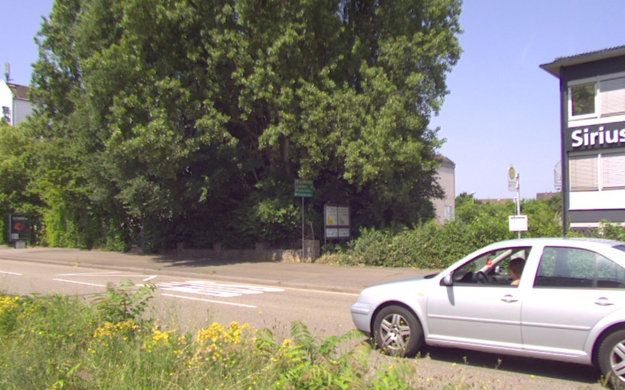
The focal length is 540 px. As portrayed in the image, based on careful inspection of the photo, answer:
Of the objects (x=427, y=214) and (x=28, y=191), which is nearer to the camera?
(x=427, y=214)

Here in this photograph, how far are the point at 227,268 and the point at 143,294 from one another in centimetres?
738

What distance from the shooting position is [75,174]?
3199cm

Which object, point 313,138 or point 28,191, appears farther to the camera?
point 28,191

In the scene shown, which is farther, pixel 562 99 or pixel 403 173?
pixel 562 99

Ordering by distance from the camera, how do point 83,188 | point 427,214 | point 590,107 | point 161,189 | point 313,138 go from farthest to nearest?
point 83,188, point 590,107, point 161,189, point 427,214, point 313,138

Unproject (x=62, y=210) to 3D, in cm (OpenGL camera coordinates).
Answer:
(-1641, -103, -3601)

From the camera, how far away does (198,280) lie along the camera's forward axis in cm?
1771

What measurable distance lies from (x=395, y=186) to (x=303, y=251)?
459 cm

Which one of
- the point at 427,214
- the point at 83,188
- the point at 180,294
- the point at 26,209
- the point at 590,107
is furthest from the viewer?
the point at 26,209

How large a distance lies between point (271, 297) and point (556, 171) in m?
25.4

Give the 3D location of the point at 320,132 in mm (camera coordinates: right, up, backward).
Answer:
(281, 2192, -19625)

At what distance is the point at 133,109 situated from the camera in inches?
929

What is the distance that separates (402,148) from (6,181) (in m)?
33.4

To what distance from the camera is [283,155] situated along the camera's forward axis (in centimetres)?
2371

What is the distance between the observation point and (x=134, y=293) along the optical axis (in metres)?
13.2

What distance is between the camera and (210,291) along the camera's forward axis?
45.1 ft

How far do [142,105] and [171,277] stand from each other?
6282mm

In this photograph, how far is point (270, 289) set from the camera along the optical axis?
578 inches

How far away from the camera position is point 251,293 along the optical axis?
13671 millimetres

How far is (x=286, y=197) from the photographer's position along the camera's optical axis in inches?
874

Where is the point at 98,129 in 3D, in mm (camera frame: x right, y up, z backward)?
(-9249, 2762, -23764)

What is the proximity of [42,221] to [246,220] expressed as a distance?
888 inches
